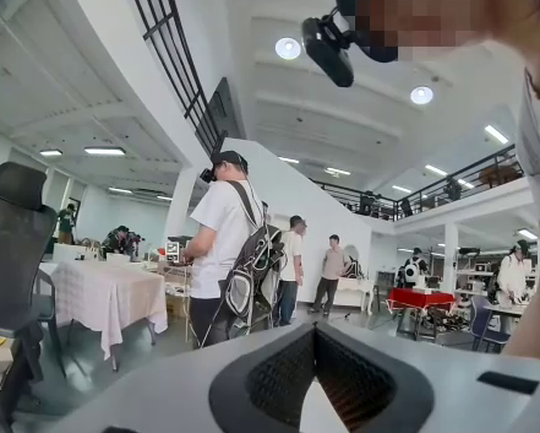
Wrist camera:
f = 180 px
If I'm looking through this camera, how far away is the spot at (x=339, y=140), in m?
5.940 m
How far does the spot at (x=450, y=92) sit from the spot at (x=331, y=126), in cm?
358.6 cm
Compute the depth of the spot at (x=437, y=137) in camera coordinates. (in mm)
4032 mm
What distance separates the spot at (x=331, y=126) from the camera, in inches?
218.0 in
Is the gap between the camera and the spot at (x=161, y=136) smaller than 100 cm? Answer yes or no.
no
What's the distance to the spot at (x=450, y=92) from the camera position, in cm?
272.0 cm
